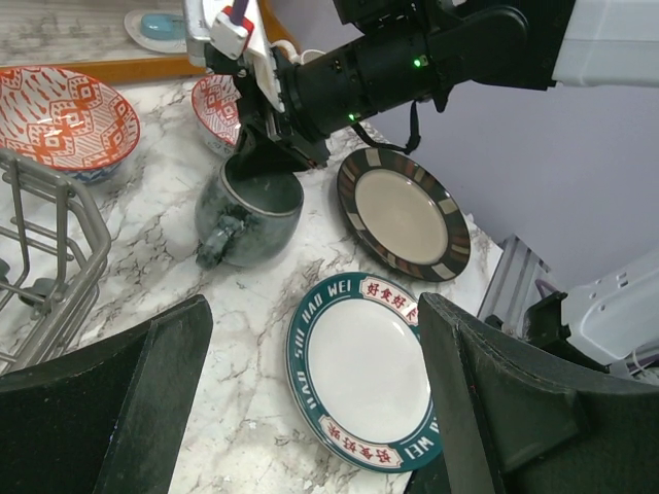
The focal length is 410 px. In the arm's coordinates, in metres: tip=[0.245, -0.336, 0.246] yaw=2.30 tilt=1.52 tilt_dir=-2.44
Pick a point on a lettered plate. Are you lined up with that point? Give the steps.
Lettered plate: at (355, 367)
Spot straight below the gripper: (183, 434)
Gap right in the picture: about 0.152 m
Gap up in the picture: about 0.074 m
Picture right, in the arm's axes = (cos(yaw), sin(yaw)) = (cos(2.30), sin(2.30)) = (-0.666, 0.746)
Picture up, in the arm's axes = (-sin(yaw), cos(yaw)) = (-0.746, -0.666)
Move = gap right * picture right + gap up * picture up = 0.152 * (-0.666, 0.746) + 0.074 * (-0.746, -0.666) = (-0.156, 0.064) m
Goal = tip + move = (0.245, -0.336) + (-0.156, 0.064) = (0.089, -0.272) m
Distance to move = sqrt((-0.156)^2 + 0.064^2) = 0.169 m
Lined up (within 0.02 m)? 0.169 >= 0.02, so no
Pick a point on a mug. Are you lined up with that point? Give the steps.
Mug: at (245, 216)
Spot straight below the gripper: (183, 434)
Gap right in the picture: about 0.002 m
Gap up in the picture: about 0.155 m
Picture right, in the arm's axes = (cos(yaw), sin(yaw)) = (cos(2.30), sin(2.30)) = (-0.666, 0.746)
Picture up, in the arm's axes = (-sin(yaw), cos(yaw)) = (-0.746, -0.666)
Move = gap right * picture right + gap up * picture up = 0.002 * (-0.666, 0.746) + 0.155 * (-0.746, -0.666) = (-0.117, -0.102) m
Goal = tip + move = (0.245, -0.336) + (-0.117, -0.102) = (0.128, -0.438) m
Distance to move = sqrt((-0.117)^2 + (-0.102)^2) = 0.155 m
Lined up (within 0.02 m)? 0.155 >= 0.02, so no
